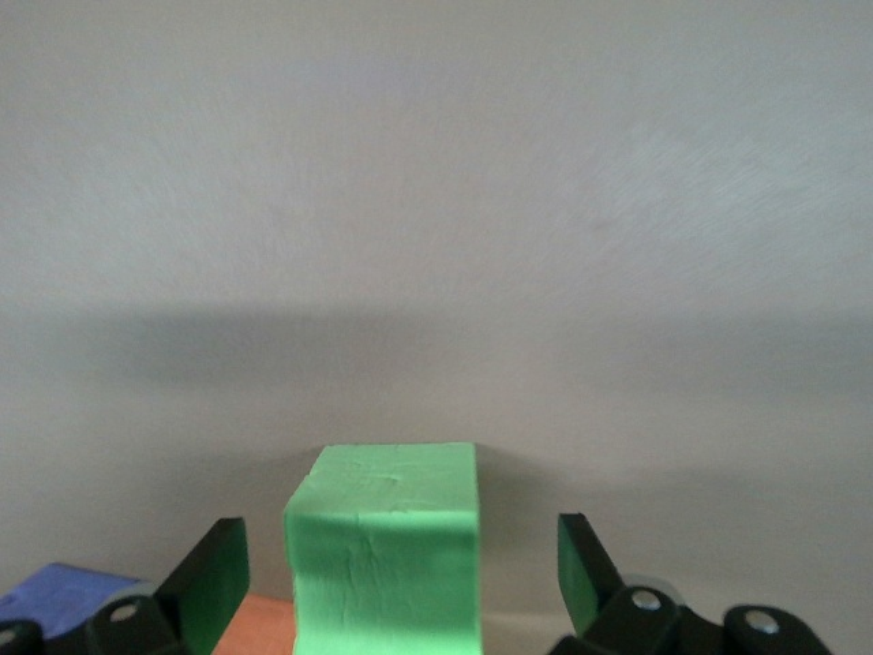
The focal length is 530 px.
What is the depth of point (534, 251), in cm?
20.0
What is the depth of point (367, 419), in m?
0.212
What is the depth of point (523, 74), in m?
0.192
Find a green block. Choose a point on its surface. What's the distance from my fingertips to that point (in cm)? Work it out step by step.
Where the fingertips would meet: at (405, 521), depth ≈ 16.4 cm
Green block: at (379, 517), depth ≈ 14.6 cm
Ahead = object depth − fingertip depth = 14.6 − 16.4 = -1.8 cm
Right of the fingertips ≈ -0.6 cm
Down from the fingertips ≈ -0.8 cm
Distance = √(ahead² + right² + down²) = √((-1.8)² + (-0.6)² + (-0.8)²) = 2.1 cm
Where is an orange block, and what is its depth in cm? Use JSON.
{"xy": [262, 628], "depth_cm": 20.7}
